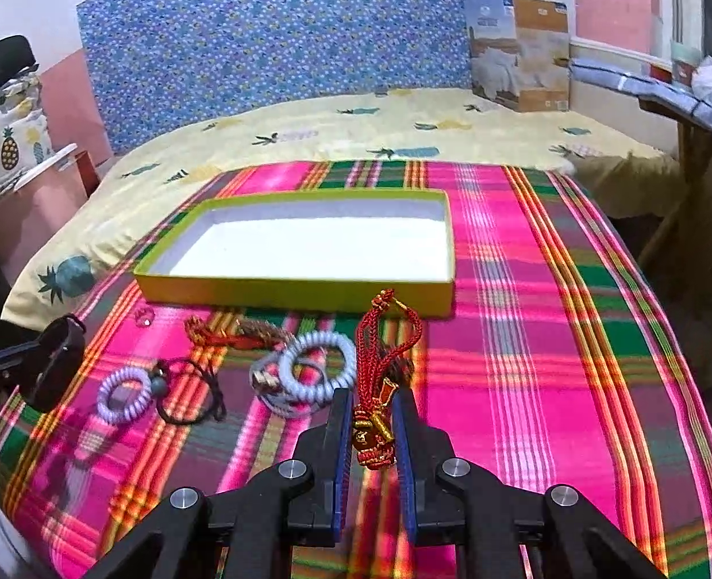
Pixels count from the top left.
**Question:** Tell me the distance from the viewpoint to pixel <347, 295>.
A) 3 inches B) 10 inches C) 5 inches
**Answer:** B) 10 inches

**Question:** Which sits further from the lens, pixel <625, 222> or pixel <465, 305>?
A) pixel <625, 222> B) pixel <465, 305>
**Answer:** A) pixel <625, 222>

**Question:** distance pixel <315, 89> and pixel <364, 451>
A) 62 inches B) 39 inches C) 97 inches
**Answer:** A) 62 inches

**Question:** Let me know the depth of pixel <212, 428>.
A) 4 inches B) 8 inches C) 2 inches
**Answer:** B) 8 inches

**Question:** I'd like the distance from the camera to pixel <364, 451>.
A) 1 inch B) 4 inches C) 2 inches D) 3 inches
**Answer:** B) 4 inches

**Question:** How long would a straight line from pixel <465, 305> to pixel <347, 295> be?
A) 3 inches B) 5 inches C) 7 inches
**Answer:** A) 3 inches

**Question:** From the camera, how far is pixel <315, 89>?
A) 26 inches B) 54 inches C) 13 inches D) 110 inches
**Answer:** B) 54 inches

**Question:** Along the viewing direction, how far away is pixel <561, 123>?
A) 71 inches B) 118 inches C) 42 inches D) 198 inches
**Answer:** C) 42 inches

